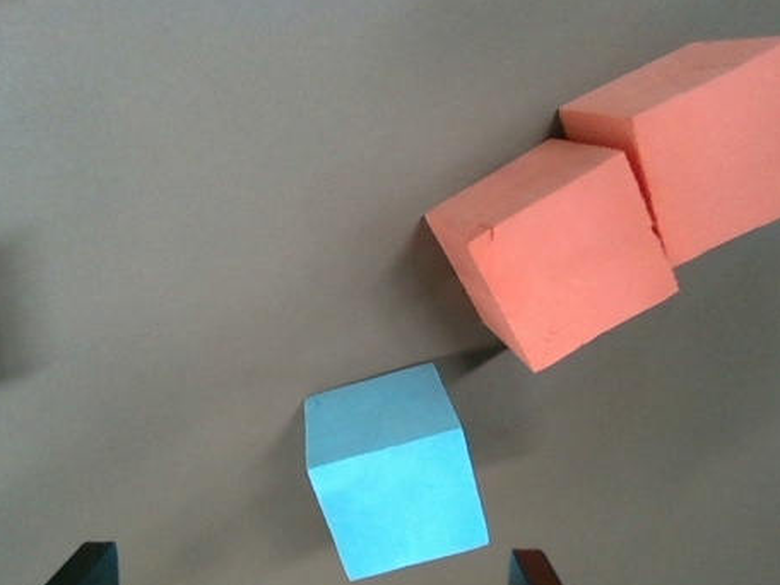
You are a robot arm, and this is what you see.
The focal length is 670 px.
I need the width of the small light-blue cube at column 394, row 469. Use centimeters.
The width of the small light-blue cube at column 394, row 469 is 6.0 cm.
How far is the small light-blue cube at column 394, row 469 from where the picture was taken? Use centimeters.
The camera sees the small light-blue cube at column 394, row 469 at a depth of 25.2 cm.
